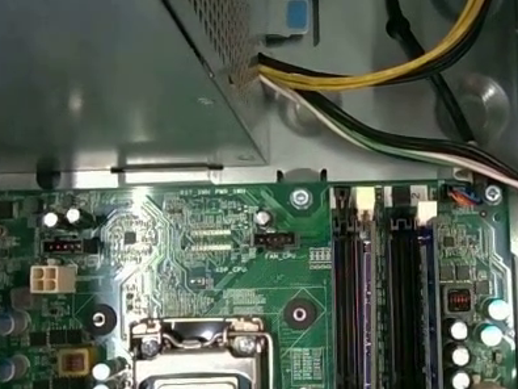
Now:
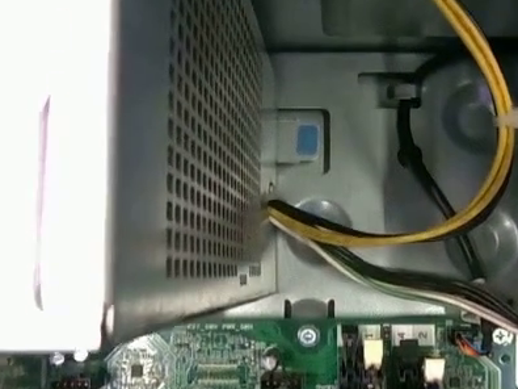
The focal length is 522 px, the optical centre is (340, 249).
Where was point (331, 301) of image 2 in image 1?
[323, 170]
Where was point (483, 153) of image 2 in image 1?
hidden
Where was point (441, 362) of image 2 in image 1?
[435, 206]
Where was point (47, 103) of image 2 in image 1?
out of view
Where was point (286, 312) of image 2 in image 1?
[278, 179]
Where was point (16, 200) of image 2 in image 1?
out of view
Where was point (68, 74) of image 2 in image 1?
out of view
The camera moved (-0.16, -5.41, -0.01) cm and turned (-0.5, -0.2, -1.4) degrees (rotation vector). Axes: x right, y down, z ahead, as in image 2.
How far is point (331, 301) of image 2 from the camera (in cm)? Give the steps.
In image 1: (323, 170)
Lens distortion: small
Without the rotation = (323, 170) rotated by (0.5, 0.2, 1.4) degrees = (327, 165)
Disparity in y = 165 − 301 = -136 px
Pixels from centre = 165 − 249 = -84 px
Depth = (focal length × move down − pixels from centre × move ahead) / disparity = (522 × (-5.41) − (-84) × (-0.01)) / (-136) = (-2824.02 − 0.84) / (-136) = -2824.86 / (-136) = 20.8 cm
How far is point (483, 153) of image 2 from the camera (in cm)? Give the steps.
In image 1: hidden, so can't triangulate
Depth ≈ 21.3 cm
